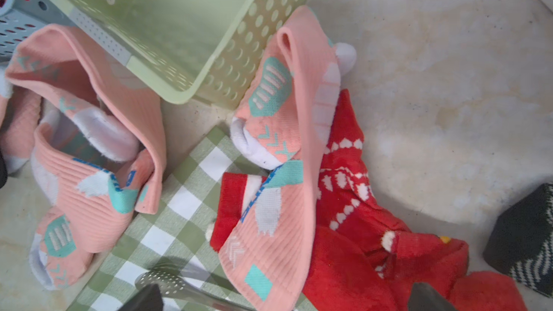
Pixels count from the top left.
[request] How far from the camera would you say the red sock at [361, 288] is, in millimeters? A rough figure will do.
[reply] The red sock at [361, 288] sits about 171 millimetres away.
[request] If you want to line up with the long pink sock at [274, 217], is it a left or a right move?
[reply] I'm going with left.
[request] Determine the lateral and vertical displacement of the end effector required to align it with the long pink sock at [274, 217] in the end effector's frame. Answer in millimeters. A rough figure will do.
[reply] To line the gripper up with the long pink sock at [274, 217] in its own frame, it should move 11 millimetres to the left and 49 millimetres down.
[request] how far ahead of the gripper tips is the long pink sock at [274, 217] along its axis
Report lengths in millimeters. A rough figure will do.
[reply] Approximately 92 millimetres.
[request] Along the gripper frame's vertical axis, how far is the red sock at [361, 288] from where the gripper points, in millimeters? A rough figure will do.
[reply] In the gripper's frame, the vertical correction needed to align with the red sock at [361, 288] is 69 millimetres down.
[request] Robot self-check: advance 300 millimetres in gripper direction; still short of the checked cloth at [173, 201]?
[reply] Nope.
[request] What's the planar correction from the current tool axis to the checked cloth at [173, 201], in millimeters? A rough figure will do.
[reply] Aligning the claw with the checked cloth at [173, 201] in the gripper's own frame takes 111 millimetres to the left and 67 millimetres down.
